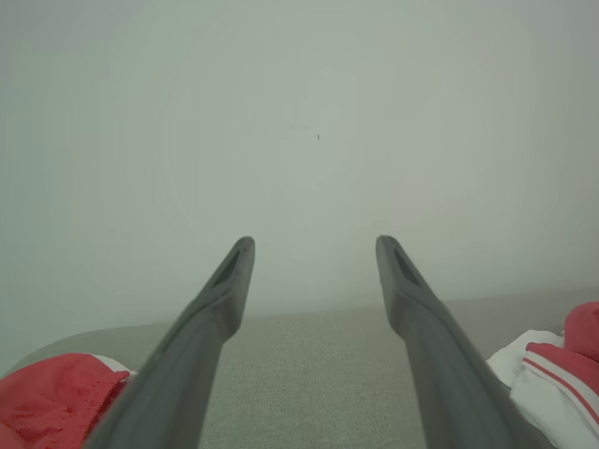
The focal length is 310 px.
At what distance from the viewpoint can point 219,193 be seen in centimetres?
54.2

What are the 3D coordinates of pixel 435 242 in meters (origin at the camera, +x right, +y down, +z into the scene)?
(0.272, 0.035, 0.589)

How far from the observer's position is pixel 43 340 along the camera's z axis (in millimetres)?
602

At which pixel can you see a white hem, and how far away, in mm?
(110, 363), 325 mm

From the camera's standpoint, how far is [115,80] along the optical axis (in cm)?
48.4

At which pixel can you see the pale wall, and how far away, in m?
[311, 125], 0.518 m

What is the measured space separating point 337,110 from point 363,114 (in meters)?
0.046

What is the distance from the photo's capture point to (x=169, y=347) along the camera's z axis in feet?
0.222

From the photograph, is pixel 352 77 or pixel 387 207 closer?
pixel 352 77

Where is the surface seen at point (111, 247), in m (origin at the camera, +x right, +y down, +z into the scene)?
(-0.344, 0.042, 0.557)

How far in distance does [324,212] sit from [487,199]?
0.320 meters

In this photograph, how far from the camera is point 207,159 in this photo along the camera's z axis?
1.725 ft

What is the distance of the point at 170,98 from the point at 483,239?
24.93 inches

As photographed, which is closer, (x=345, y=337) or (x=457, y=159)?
(x=345, y=337)

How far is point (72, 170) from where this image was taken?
1.695ft

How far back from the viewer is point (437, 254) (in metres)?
0.596

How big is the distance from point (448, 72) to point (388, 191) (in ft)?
0.727

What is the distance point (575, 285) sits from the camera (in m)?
0.630
